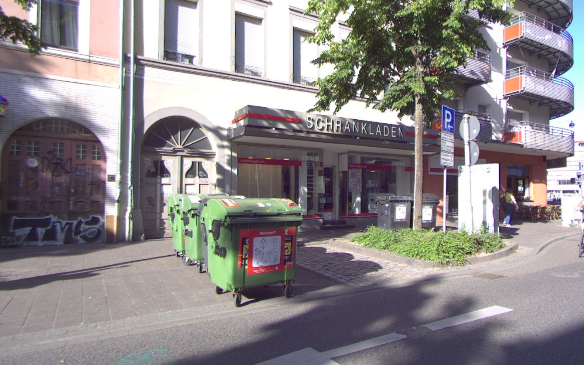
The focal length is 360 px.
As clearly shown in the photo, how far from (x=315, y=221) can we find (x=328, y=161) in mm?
2689

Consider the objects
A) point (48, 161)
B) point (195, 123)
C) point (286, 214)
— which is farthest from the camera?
point (195, 123)

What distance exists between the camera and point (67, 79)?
10.3 metres

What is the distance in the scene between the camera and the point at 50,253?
8.83m

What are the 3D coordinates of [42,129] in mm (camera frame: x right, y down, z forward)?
(-6882, -1410, 10229)

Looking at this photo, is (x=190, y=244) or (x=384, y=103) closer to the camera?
(x=190, y=244)

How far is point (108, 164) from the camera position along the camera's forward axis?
1078 cm

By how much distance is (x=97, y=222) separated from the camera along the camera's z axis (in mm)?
10890

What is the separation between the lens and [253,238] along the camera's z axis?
16.7 feet

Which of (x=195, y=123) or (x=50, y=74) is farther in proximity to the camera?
(x=195, y=123)

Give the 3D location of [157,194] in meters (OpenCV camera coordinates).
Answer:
(-4.28, 0.35, 11.72)

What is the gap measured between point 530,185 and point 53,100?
24.2 m

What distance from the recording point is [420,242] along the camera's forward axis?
835 centimetres

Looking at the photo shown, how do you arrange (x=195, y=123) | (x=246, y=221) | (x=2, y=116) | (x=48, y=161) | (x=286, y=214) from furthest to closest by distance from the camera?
1. (x=195, y=123)
2. (x=48, y=161)
3. (x=2, y=116)
4. (x=286, y=214)
5. (x=246, y=221)

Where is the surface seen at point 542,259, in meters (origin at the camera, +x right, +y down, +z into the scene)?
(5.88, 1.74, 8.38)

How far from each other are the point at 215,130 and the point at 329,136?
12.9ft

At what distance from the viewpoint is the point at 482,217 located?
11.9 m

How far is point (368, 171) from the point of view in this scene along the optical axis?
2460 centimetres

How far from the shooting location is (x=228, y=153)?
12.6m

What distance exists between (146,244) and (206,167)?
3447 mm

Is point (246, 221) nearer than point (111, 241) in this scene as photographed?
Yes

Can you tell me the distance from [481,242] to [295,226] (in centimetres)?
574

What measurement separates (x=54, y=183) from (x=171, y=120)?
4.97 meters
